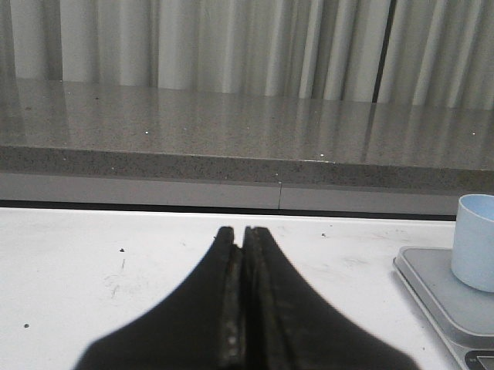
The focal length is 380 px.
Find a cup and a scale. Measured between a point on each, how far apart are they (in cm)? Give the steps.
Cup: pixel (472, 261), depth ≈ 38.8 cm
Scale: pixel (458, 310), depth ≈ 36.5 cm
Offset in the image plane ≈ 4.9 cm
Depth offset = 38.8 − 36.5 = 2.3 cm
Straight-line distance = √(offset in the image plane² + depth offset²) = √(4.9² + 2.3²) = 5.4 cm
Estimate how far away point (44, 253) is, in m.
0.465
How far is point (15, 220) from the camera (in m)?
0.533
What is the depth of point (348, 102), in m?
1.164
